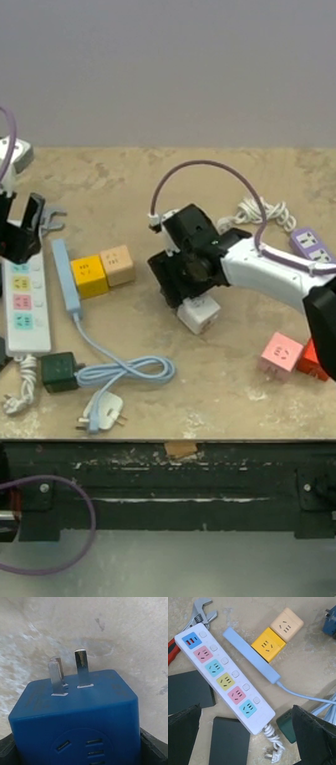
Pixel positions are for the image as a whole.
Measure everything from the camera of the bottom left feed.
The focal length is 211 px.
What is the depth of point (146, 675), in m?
0.163
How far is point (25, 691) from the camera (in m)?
0.121
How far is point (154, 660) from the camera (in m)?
0.159
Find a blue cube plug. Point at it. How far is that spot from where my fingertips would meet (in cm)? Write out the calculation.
Where the fingertips would meet: at (84, 729), depth ≈ 14.8 cm
Blue cube plug: at (78, 738), depth ≈ 9.4 cm
Forward = object depth − fingertip depth = 9.4 − 14.8 = -5.4 cm
Right of the fingertips ≈ -0.2 cm
Down from the fingertips ≈ -0.6 cm
Distance = √(forward² + right² + down²) = √((-5.4)² + (-0.2)² + (-0.6)²) = 5.4 cm
